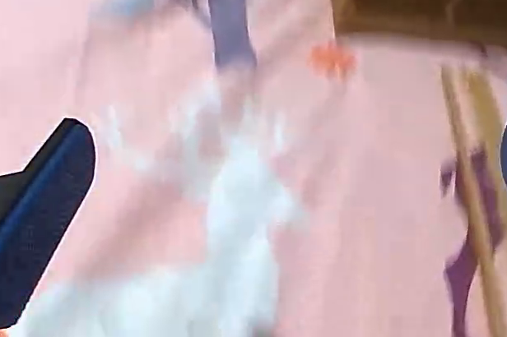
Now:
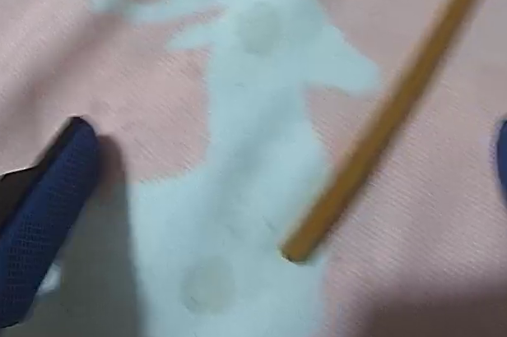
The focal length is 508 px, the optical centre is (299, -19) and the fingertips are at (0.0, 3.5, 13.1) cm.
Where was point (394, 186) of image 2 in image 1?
[321, 285]
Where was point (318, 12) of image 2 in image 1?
[276, 179]
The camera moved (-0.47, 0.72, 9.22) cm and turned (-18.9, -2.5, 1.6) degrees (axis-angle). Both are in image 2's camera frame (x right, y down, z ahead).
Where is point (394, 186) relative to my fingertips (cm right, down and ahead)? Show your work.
In image 1: (321, 285)
Lens distortion: too large to triangulate
Estimated depth ~ 11.8 cm
Right of the camera ~ 2.4 cm
Down from the camera ~ 5.1 cm
From the fingertips = (right, down, depth) - fingertips = (2.4, 5.1, 11.8) - (0.0, 3.5, 13.1) = (2.4, 1.6, -1.3) cm
Between the fingers? maybe
